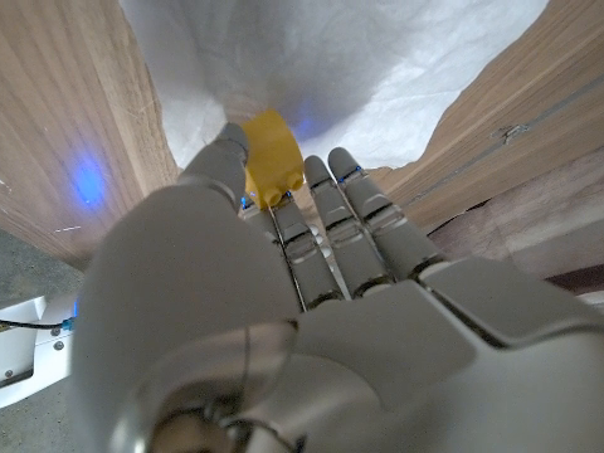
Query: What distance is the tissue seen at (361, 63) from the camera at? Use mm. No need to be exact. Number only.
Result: 155
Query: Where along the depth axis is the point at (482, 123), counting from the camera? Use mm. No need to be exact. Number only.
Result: 269
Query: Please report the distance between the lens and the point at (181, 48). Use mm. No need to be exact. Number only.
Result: 115
